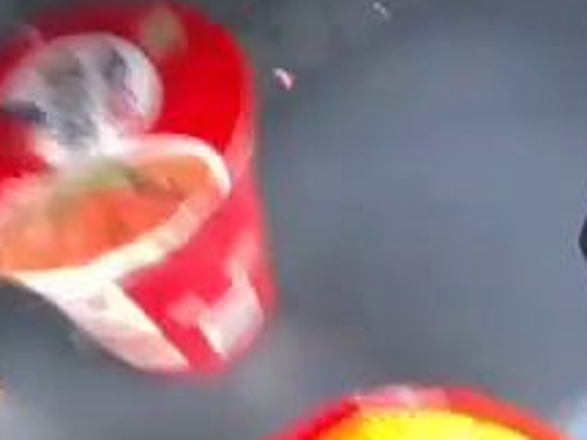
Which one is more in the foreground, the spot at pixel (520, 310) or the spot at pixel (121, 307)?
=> The spot at pixel (121, 307)
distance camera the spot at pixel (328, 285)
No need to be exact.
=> 336 mm
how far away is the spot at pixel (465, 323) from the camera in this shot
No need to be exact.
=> 319 mm
